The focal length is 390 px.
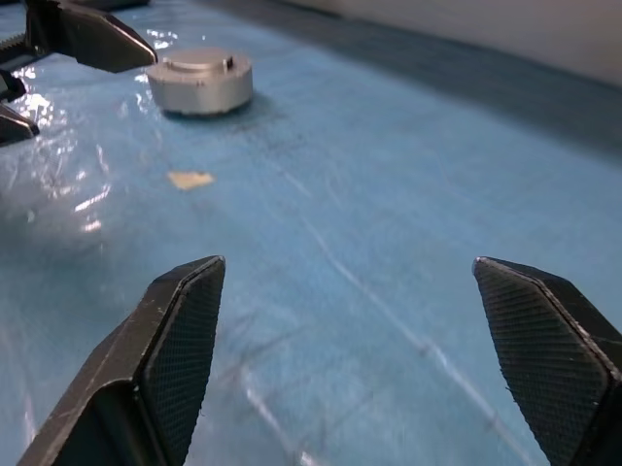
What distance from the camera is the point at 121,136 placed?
1.044 feet

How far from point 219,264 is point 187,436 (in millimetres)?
38

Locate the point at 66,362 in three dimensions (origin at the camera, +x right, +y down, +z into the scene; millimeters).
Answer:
(-101, 54, 160)

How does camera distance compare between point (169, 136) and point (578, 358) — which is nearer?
point (578, 358)

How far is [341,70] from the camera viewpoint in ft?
1.51

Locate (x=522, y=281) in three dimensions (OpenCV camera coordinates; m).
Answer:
(0.046, 0.010, 0.082)

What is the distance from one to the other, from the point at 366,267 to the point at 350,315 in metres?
0.03

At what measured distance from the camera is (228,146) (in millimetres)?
307

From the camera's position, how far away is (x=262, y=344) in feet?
0.56

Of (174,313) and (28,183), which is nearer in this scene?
(174,313)

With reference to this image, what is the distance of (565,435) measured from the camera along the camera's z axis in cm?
6.6

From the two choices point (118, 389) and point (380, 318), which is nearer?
point (118, 389)

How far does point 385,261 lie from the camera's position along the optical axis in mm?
211

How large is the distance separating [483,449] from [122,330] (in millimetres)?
136

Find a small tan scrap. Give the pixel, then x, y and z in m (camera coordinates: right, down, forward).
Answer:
(189,179), at (-0.082, -0.038, 0.267)

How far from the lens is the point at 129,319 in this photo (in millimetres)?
68

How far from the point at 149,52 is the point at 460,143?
0.819 ft

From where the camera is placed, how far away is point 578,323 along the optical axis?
67mm
